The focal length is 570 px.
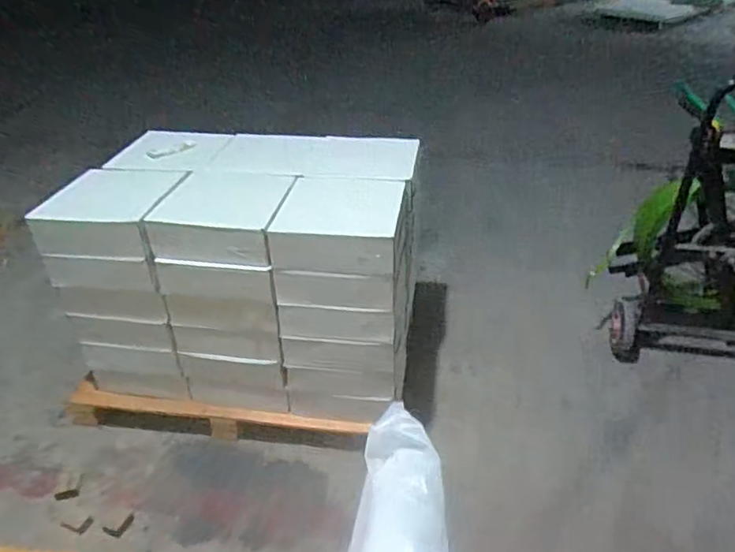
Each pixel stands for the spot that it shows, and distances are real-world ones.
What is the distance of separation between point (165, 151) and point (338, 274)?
786mm

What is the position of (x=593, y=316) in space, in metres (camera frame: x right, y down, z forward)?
(0.890, 0.160, 2.242)

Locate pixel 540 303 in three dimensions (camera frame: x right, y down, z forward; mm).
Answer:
(697, 109, 2290)

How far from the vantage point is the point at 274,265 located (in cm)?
147.5

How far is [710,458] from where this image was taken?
1768 millimetres

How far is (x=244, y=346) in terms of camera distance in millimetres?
1614

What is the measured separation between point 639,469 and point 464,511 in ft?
1.923

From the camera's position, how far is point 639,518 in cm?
165.3

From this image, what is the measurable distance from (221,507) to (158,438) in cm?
33.6

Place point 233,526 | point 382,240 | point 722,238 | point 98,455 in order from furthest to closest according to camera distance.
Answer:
point 722,238
point 98,455
point 233,526
point 382,240

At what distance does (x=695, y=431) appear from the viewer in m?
1.832

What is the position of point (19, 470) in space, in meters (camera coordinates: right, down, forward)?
(-0.995, 0.555, 1.625)

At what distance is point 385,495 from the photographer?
75.0 centimetres

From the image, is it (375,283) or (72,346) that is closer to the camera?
(375,283)

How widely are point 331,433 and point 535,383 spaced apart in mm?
746

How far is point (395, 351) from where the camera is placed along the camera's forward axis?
159.3 cm

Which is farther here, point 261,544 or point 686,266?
point 686,266

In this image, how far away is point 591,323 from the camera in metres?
2.232

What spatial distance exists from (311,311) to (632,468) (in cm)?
110.4

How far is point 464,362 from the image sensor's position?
6.809 feet

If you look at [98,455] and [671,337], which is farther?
[671,337]

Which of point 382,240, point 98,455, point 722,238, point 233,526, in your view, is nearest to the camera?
point 382,240

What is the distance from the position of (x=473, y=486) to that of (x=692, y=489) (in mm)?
666
